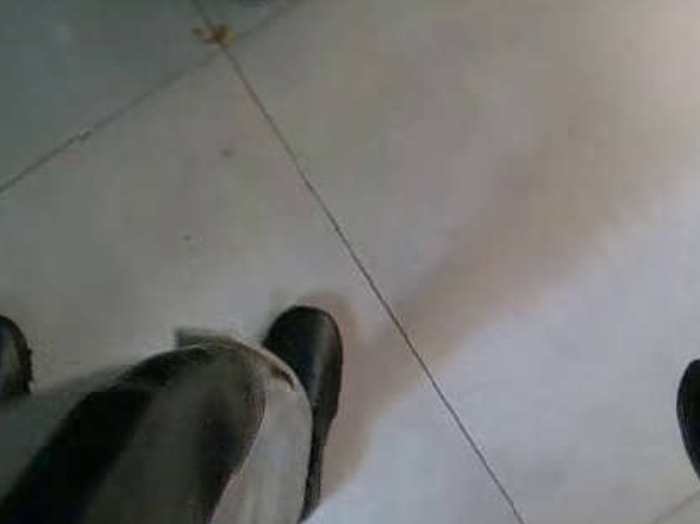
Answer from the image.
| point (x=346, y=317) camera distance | 63 centimetres |
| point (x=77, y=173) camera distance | 64 centimetres |
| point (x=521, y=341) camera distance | 62 centimetres |
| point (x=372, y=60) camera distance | 63 centimetres |
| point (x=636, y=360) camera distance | 62 centimetres |
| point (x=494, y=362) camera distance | 62 centimetres |
